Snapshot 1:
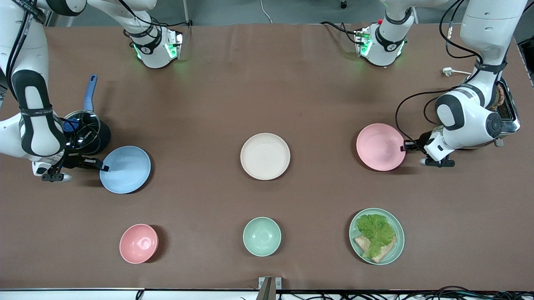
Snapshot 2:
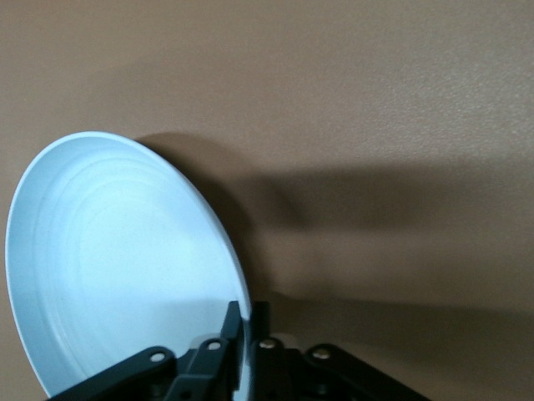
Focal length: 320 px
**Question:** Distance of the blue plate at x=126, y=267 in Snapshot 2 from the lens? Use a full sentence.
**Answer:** The distance between the lens and the blue plate at x=126, y=267 in Snapshot 2 is 201 mm.

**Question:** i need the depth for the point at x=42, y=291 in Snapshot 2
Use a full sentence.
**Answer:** The image puts the point at x=42, y=291 in Snapshot 2 at a depth of 223 mm.

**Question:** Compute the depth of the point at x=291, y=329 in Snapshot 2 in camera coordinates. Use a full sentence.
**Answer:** Measured from the camera, the point at x=291, y=329 in Snapshot 2 is 168 mm away.

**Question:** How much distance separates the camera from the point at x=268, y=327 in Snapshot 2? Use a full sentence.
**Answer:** In camera coordinates, the point at x=268, y=327 in Snapshot 2 has a depth of 133 mm.

